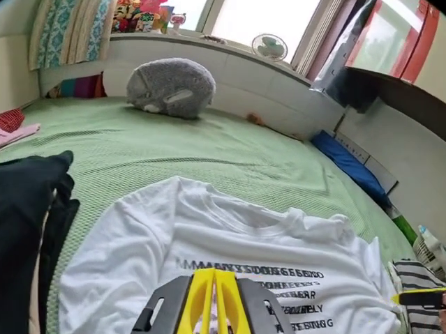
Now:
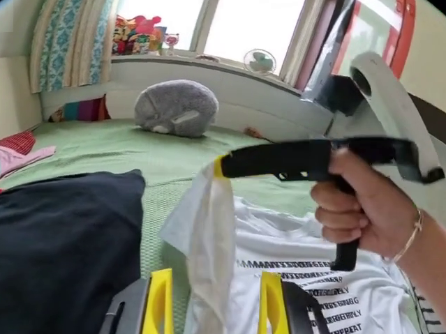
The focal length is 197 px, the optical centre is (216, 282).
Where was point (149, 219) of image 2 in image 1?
[92, 205]
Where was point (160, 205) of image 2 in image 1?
[110, 188]
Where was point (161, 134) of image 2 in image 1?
[152, 113]
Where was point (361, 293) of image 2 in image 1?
[338, 314]
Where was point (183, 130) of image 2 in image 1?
[175, 109]
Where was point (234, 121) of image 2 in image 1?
[236, 106]
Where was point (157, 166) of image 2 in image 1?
[129, 146]
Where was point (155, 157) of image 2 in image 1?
[132, 137]
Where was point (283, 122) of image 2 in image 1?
[289, 112]
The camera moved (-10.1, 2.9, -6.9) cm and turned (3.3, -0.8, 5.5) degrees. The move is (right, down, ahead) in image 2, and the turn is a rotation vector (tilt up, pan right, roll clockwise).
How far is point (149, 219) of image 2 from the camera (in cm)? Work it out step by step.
Match in image 1: (92, 205)
Lens distortion: too large to triangulate
Depth by eye ~ 39.9 cm
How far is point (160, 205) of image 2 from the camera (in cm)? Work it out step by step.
Match in image 1: (110, 188)
Lens distortion: too large to triangulate
Depth by eye ~ 43.8 cm
